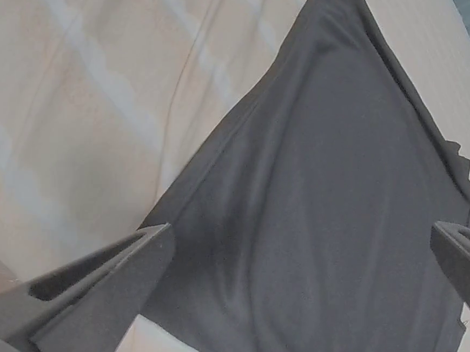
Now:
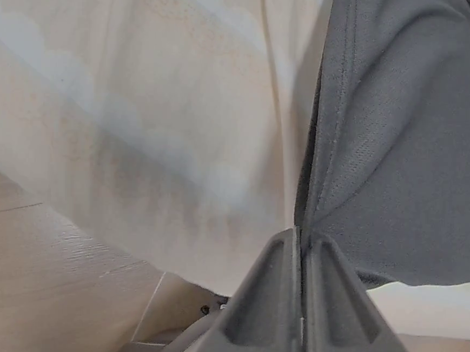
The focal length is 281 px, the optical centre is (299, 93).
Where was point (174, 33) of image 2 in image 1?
[82, 123]
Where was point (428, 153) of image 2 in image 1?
[304, 265]
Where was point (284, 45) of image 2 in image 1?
[176, 149]
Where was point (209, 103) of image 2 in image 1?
[96, 187]
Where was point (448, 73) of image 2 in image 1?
[353, 189]
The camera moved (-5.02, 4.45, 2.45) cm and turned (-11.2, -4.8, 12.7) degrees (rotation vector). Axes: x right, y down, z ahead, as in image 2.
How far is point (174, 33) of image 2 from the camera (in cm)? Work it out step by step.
Match in image 1: (82, 123)
Lens distortion: too large to triangulate
Depth by eye ≈ 12.7 cm
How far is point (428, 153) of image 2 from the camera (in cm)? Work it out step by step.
Match in image 1: (304, 265)
Lens distortion: too large to triangulate
Depth by eye ≈ 20.0 cm
